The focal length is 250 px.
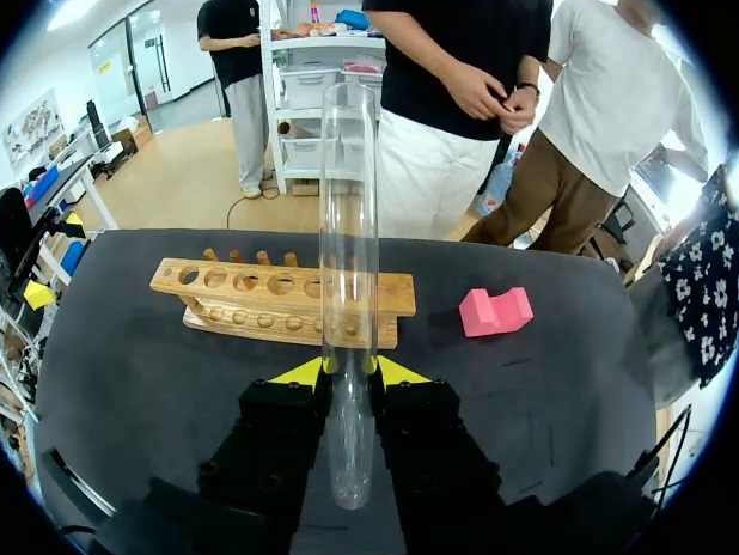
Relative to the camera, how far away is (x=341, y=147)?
8.7 cm

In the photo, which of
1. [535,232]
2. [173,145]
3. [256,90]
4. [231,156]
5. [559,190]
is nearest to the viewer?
[559,190]

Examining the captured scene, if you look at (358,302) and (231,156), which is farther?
(231,156)

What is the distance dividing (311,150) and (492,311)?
1401mm

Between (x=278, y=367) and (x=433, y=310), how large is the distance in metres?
0.182

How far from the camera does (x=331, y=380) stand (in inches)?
3.73

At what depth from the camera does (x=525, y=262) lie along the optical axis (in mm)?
350

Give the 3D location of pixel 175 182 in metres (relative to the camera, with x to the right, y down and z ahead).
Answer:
(-1.668, -0.809, 1.589)

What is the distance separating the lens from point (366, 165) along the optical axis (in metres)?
0.090

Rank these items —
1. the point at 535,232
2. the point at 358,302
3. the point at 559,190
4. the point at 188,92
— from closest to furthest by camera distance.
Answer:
the point at 358,302
the point at 559,190
the point at 535,232
the point at 188,92

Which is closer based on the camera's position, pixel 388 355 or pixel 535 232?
pixel 388 355

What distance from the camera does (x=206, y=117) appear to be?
2.385 m

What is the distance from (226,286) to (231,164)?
6.856 feet

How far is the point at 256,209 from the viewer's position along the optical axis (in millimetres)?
1438

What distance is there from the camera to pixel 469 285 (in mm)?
313

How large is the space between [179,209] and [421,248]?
1.840 m

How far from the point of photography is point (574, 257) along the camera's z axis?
37.7 centimetres

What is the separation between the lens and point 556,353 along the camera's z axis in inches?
10.29

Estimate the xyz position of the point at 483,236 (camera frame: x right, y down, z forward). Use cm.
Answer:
(42.6, -15.0, 86.8)

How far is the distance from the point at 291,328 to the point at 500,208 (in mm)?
828

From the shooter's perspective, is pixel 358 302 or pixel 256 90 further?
pixel 256 90

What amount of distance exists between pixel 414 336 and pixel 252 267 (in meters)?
0.177

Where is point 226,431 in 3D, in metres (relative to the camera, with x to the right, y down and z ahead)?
(-0.135, 0.151, 0.182)
